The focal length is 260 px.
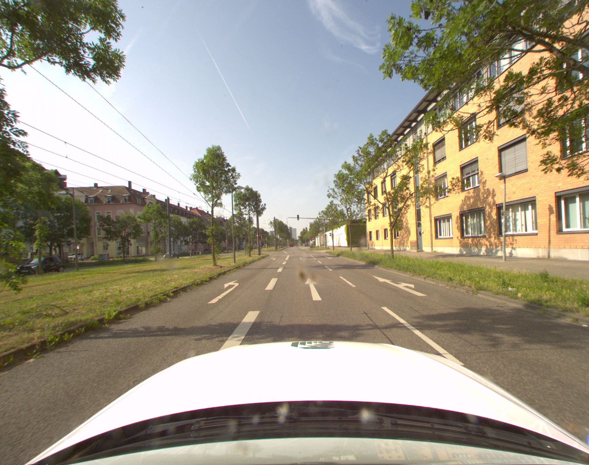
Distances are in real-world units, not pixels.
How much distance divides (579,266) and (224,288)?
12.8m

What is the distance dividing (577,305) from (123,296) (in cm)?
1034

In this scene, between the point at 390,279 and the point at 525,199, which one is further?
the point at 525,199

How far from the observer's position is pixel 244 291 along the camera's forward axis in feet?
27.8

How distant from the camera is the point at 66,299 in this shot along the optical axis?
7544 millimetres

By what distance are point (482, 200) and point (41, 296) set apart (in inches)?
904

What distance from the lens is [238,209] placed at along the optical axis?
3037 cm

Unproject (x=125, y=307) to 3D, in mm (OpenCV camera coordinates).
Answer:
(-3852, 1705, 6109)

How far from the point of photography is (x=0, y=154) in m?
4.85

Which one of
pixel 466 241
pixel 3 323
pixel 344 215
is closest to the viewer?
pixel 3 323

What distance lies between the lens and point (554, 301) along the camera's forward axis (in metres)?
4.95

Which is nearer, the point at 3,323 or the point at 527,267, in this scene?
the point at 3,323

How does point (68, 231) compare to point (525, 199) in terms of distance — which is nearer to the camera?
point (525, 199)

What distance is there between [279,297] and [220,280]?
16.4 ft

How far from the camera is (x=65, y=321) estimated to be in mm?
4922

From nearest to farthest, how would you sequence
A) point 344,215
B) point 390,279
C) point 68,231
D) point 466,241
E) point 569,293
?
point 569,293 → point 390,279 → point 466,241 → point 344,215 → point 68,231

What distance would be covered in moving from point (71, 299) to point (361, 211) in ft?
89.7

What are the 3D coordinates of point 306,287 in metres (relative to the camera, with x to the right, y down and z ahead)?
(0.44, 1.86, 8.75)

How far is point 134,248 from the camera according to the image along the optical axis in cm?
6195

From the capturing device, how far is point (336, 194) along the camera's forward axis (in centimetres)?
3141

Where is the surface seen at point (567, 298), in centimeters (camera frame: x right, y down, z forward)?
(571, 136, 507)

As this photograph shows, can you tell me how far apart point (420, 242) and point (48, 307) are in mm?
27789

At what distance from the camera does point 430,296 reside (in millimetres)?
6575
